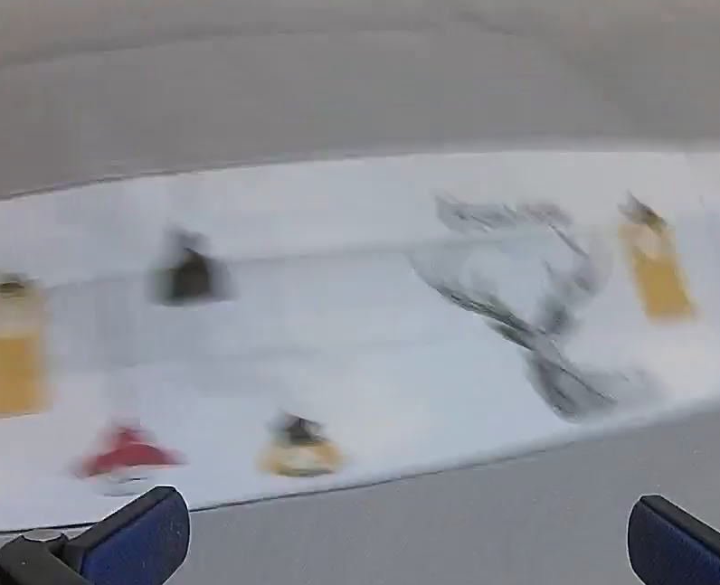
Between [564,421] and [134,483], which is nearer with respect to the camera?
[134,483]

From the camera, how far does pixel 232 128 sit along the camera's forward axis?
0.568 m

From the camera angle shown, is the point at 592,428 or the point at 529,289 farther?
the point at 529,289

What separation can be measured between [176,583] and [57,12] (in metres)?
0.498

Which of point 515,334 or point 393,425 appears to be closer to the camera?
point 393,425

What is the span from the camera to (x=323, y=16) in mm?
588

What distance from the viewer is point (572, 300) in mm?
586

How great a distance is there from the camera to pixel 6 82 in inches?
21.00

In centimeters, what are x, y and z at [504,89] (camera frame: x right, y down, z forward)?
(13.4, -19.4, 61.6)

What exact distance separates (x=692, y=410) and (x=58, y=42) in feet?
2.057

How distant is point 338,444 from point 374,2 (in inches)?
15.84

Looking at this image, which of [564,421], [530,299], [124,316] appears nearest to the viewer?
[564,421]

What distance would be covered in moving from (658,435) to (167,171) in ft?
1.464

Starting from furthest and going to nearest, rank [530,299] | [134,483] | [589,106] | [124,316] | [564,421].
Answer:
[589,106]
[530,299]
[124,316]
[564,421]
[134,483]

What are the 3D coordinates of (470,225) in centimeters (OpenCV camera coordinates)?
(9.7, -6.0, 59.1)

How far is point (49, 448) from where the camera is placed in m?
0.472

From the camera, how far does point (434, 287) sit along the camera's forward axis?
22.53 inches

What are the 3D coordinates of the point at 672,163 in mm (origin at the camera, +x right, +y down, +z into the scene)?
(322, -139, 643)

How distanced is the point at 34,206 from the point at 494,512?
443mm

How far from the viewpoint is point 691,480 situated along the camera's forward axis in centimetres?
39.2

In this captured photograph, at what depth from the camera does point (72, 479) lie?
44.8 cm

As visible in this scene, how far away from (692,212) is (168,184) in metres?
0.508

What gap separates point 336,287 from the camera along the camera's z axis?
0.558 meters
